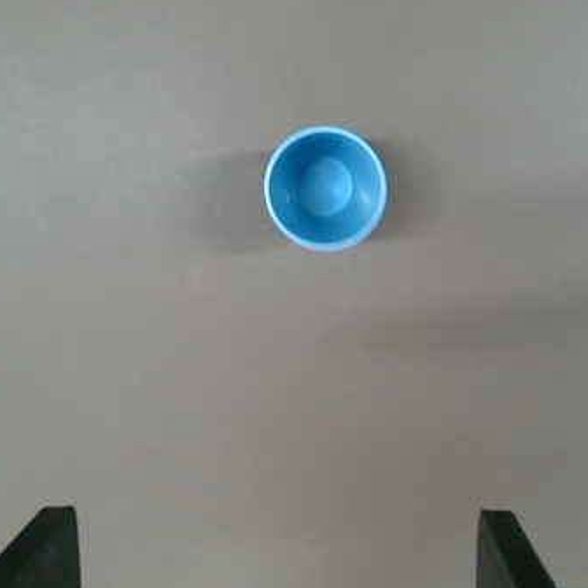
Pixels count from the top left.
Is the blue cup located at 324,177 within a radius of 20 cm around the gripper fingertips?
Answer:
No.
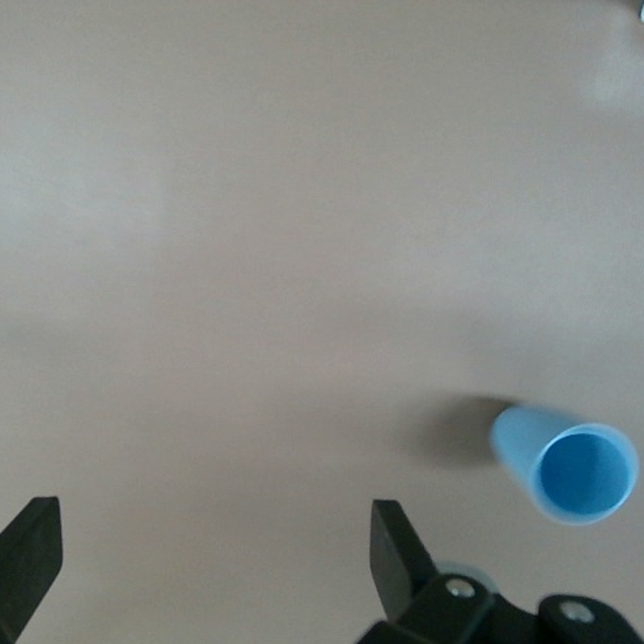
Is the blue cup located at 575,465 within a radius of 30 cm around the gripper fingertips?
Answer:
No.
